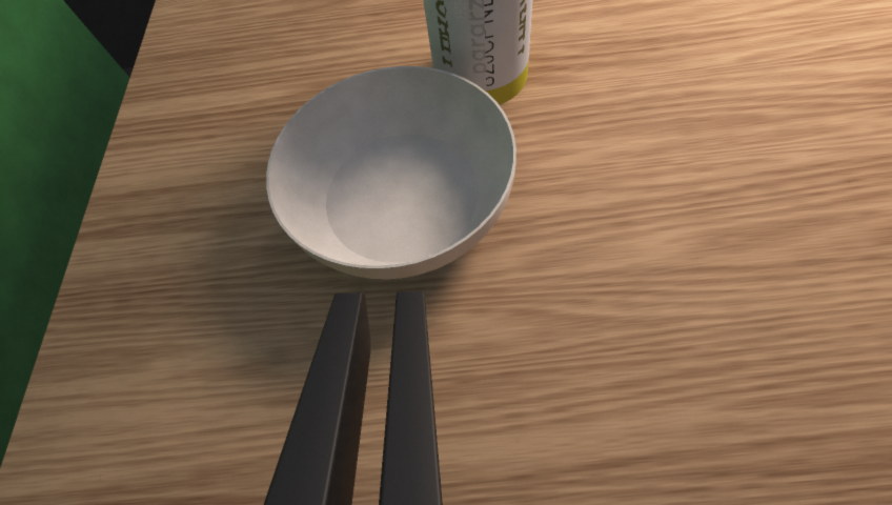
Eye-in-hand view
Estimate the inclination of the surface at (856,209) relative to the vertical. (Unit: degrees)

90 degrees

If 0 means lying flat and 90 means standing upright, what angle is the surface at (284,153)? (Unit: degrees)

83 degrees

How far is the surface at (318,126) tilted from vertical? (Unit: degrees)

20 degrees

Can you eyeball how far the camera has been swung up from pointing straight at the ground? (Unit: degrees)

28 degrees

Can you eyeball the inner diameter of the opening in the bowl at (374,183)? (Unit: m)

0.13 m

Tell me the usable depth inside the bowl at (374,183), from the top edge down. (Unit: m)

0.03 m

